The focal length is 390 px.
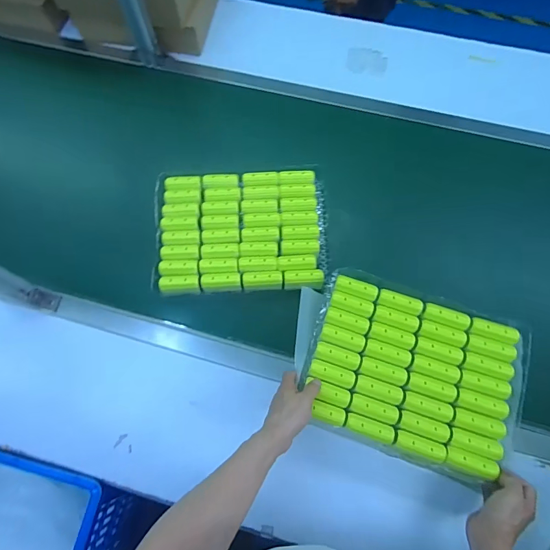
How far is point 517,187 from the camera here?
103.2 centimetres

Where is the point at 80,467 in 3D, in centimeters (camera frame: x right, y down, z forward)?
(-33.6, 33.3, 64.6)

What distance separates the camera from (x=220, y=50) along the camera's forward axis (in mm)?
1019

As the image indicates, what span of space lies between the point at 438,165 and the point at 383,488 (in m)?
0.722

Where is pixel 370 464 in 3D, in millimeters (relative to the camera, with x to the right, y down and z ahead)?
(172, 344, 696)

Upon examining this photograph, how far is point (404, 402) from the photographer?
633 millimetres

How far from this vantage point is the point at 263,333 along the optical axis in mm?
755

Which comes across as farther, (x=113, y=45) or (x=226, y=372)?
(x=113, y=45)

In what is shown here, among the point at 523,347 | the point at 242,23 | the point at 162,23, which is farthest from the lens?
the point at 523,347

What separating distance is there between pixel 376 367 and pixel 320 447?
194mm

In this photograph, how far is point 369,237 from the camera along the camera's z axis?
3.535 feet

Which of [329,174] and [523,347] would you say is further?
[523,347]

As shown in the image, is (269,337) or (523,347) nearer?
(269,337)

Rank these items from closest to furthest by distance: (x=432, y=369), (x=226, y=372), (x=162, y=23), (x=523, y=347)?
(x=432, y=369), (x=226, y=372), (x=162, y=23), (x=523, y=347)

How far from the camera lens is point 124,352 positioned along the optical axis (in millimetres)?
747

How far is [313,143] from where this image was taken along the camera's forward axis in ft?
3.489

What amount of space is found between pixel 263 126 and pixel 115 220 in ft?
1.574

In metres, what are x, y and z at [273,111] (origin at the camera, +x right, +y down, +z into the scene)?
(-0.007, -0.443, 1.064)

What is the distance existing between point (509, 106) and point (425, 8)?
4.445 feet

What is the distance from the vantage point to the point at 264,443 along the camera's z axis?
519 millimetres

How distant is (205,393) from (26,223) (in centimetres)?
59.9

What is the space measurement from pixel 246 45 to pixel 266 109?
164 millimetres

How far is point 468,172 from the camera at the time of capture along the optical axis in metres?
0.946
